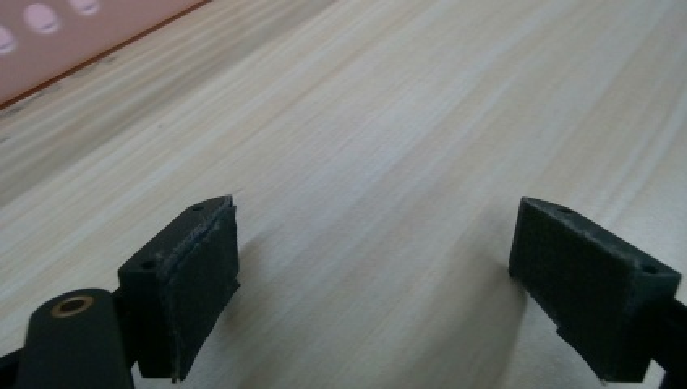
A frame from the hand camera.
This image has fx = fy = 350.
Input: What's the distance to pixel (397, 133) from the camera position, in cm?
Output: 12.8 cm
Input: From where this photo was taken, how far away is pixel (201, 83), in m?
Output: 0.139 m
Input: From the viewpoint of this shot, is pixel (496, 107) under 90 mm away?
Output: nope
